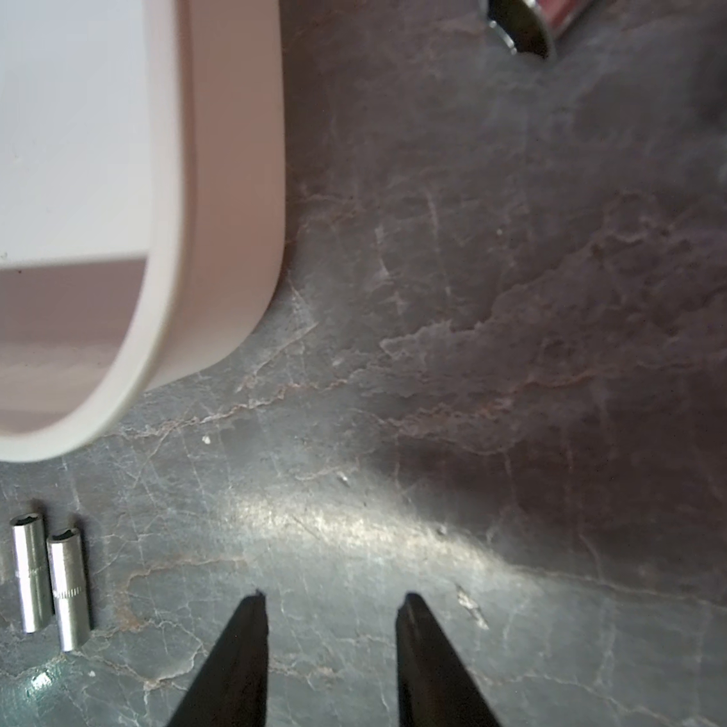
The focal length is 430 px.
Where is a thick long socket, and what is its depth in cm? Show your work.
Pixel: (27, 526)
Endpoints: (26, 514), (38, 629)
Size in the image = sqrt((38 - 26)**2 + (629 - 514)**2) = 116 px
Real size ~ 4.8 cm
Depth = focal length * real size / size in the image = 430 * 4.8 / 116 = 17.8 cm
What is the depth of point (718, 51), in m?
0.091
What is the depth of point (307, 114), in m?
0.123
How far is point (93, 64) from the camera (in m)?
0.144
